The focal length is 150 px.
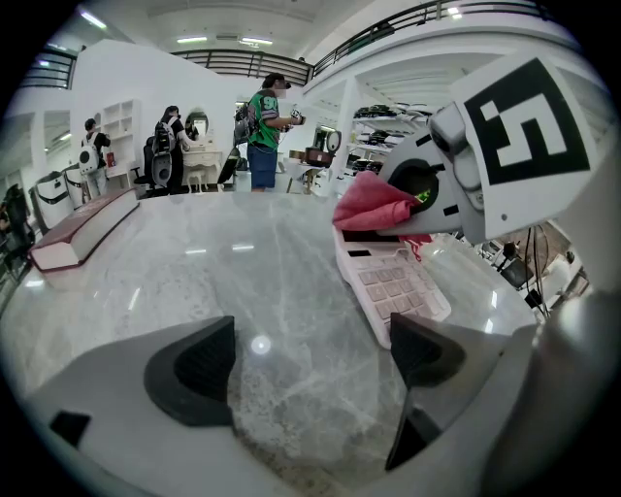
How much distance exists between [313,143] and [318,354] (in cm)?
642.0

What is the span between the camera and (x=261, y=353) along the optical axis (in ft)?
0.278

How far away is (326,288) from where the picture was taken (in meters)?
0.146

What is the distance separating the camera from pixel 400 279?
144 mm

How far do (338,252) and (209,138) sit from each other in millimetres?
3187

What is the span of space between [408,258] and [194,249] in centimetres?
27.1

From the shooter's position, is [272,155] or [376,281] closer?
[376,281]

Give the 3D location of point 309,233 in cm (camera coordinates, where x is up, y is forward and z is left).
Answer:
(2.2, 23.5, 0.7)

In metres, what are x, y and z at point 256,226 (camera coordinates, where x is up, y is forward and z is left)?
(0.032, 0.222, 0.090)

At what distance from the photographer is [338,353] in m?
0.094

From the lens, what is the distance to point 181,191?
209.3cm

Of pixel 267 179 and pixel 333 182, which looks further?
pixel 333 182

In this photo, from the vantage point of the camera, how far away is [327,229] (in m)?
0.259

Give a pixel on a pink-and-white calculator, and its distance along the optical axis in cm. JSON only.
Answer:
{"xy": [392, 285], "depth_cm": 13.5}

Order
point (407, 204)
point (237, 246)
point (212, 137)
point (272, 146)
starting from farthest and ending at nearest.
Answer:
1. point (212, 137)
2. point (272, 146)
3. point (237, 246)
4. point (407, 204)

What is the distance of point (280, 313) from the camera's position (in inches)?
4.50

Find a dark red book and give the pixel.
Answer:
(78, 239)

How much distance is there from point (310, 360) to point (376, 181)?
16.2 cm

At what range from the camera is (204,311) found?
0.320 feet
